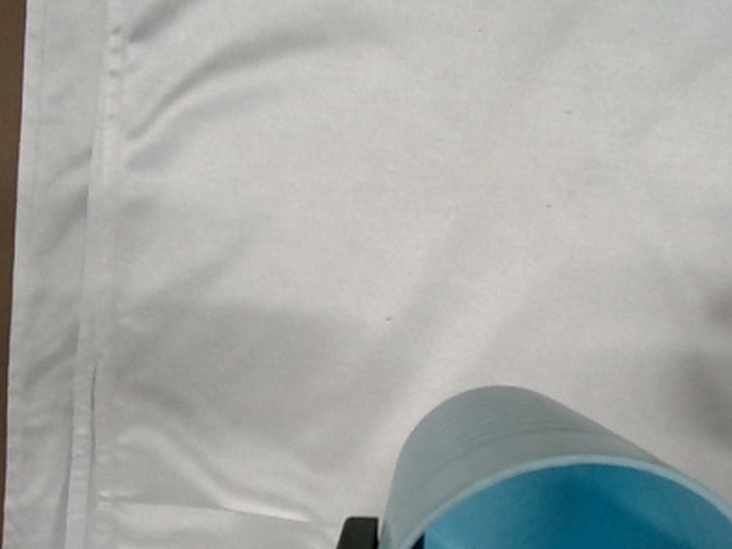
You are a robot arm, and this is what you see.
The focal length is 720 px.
Estimate the camera's range to the spot at (x=91, y=180). Answer in mm. -> 402
From the camera's point of view, how much farther is the spot at (x=605, y=189) than the spot at (x=414, y=529)? Answer in mm. -> 235
how far away is the spot at (x=427, y=285) from the spot at (x=605, y=189)
Answer in mm. -> 104
Which one is deeper in the image, the spot at (x=424, y=479) or the spot at (x=403, y=93)? -> spot at (x=403, y=93)
What is the distance between the camera and the spot at (x=427, y=285)? Answer in mm. -> 379
Is the gap between the camera and the spot at (x=207, y=387) smaller than 220 millimeters? Reply YES or NO. -> NO
If you measured straight from the spot at (x=424, y=479) to the spot at (x=91, y=180) with a ruler, what would you get? Answer in mm. -> 317
How far is the spot at (x=414, y=529) to the spot at (x=403, y=93)? Answer in mm. -> 282
